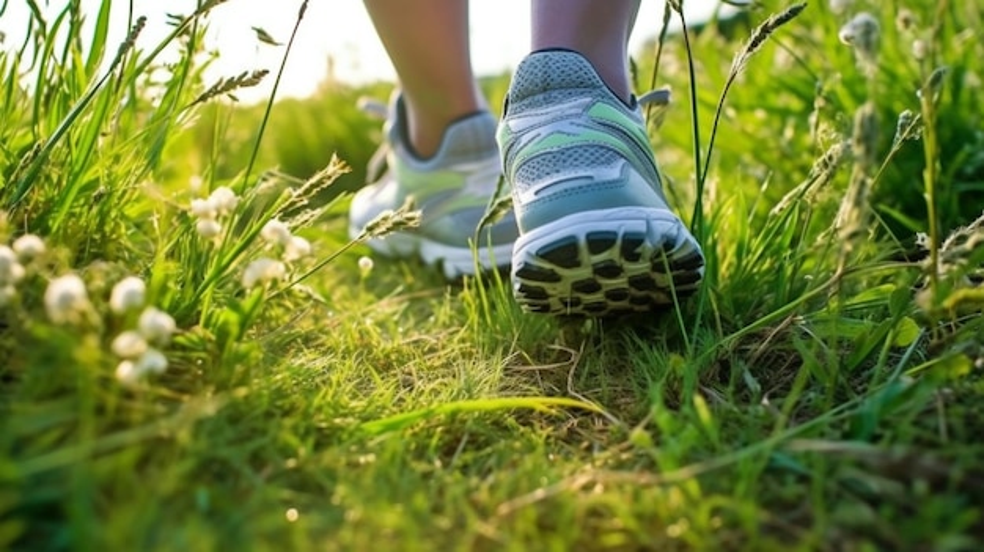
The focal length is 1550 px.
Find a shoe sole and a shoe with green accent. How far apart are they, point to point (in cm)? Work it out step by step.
Shoe sole: at (607, 263), depth: about 71.3 cm
Shoe with green accent: at (587, 198), depth: about 72.6 cm
Difference across the image: about 3.2 cm
Depth difference = 72.6 - 71.3 = 1.3 cm
Total distance = sqrt(difference across the image^2 + depth difference^2) = sqrt(3.2^2 + 1.3^2) = 3.5 cm
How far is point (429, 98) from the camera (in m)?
0.990
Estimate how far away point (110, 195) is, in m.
0.759
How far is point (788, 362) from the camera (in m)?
0.739
